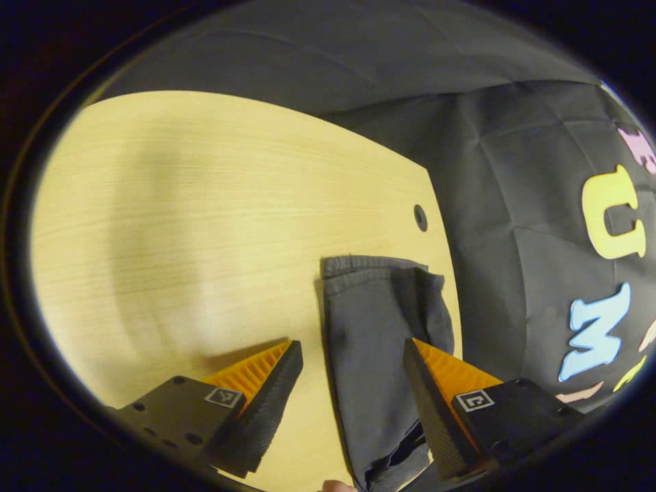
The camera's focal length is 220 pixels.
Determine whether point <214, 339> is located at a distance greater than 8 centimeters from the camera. Yes.
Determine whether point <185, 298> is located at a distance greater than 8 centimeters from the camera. Yes.
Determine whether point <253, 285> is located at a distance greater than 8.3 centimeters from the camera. Yes.
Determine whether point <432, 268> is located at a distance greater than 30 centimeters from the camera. Yes.
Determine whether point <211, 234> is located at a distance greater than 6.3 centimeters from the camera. Yes.
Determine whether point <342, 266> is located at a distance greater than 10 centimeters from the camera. Yes.
